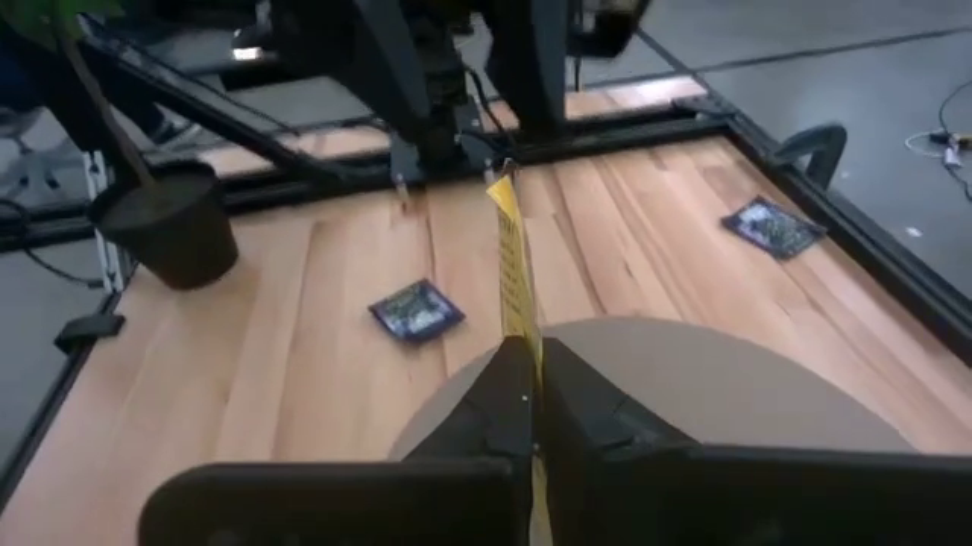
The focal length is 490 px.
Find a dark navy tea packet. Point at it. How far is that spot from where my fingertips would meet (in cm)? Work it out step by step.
Where the fingertips would meet: at (529, 360), depth ≈ 10.9 cm
Dark navy tea packet: at (416, 313), depth ≈ 44.3 cm
Ahead = object depth - fingertip depth = 44.3 - 10.9 = 33.4 cm
Right of the fingertips ≈ -6.9 cm
Down from the fingertips ≈ 1.5 cm
Straight-line distance = √(ahead² + right² + down²) = √(33.4² + (-6.9)² + 1.5²) = 34.1 cm
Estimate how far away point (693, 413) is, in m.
0.357
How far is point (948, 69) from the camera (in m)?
2.452
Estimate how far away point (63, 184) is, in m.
2.428
